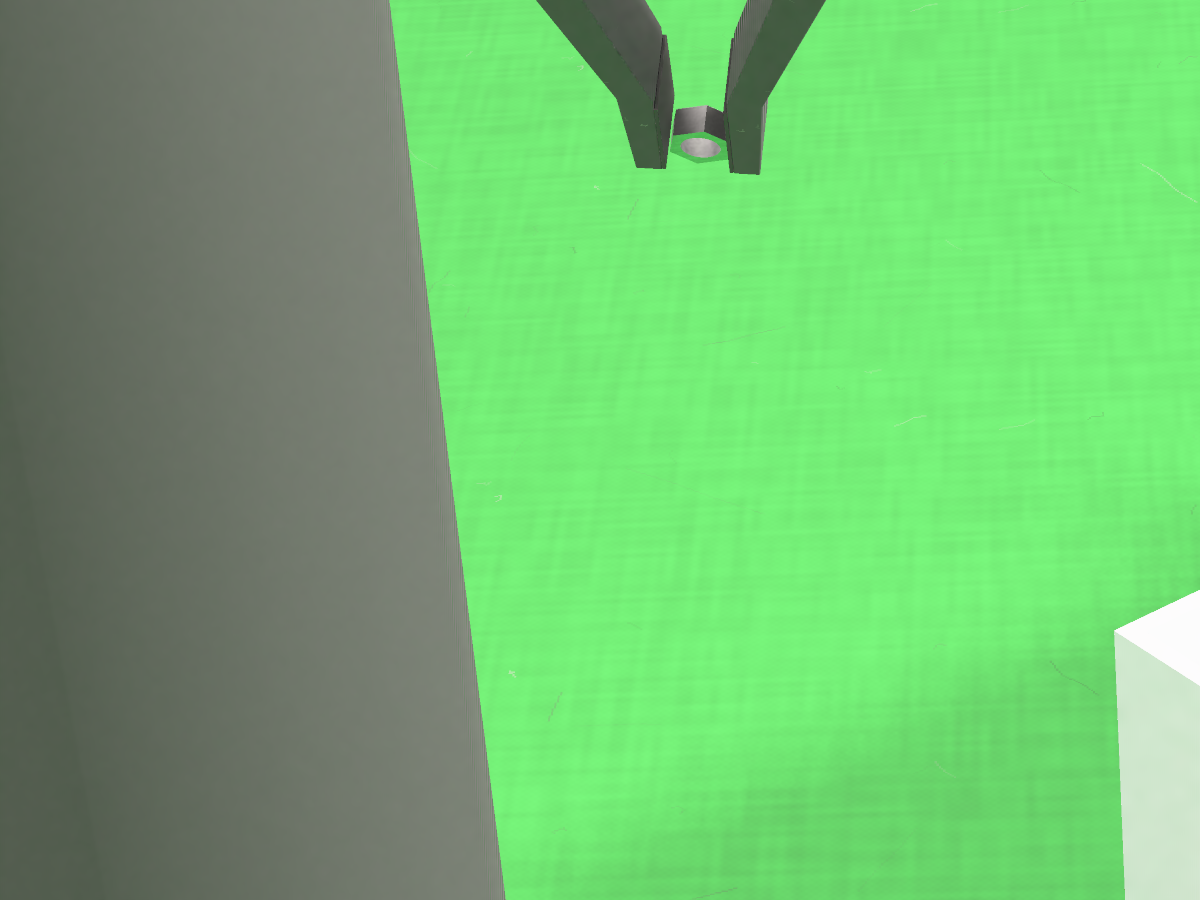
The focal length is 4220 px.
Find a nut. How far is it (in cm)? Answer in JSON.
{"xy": [699, 134], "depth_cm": 91.0}
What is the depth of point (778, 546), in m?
1.23
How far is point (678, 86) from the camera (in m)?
1.50
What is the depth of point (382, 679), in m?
0.38
